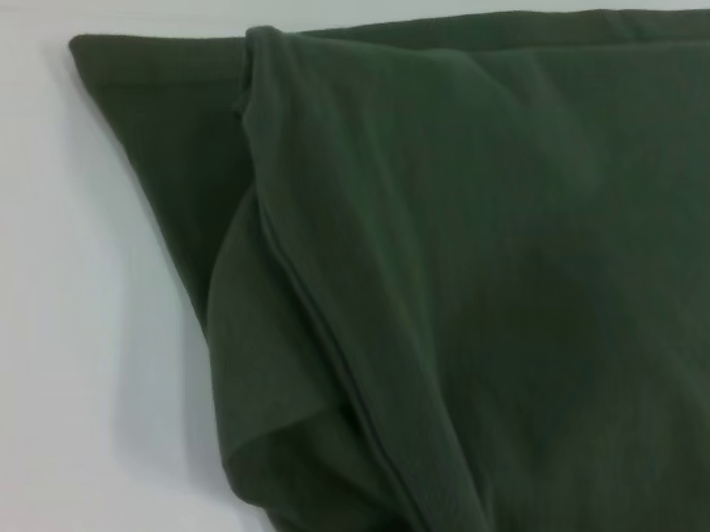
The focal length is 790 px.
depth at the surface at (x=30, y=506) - 18cm
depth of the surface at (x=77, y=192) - 23cm
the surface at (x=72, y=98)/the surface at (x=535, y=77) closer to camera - the surface at (x=72, y=98)
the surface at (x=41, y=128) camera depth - 24cm
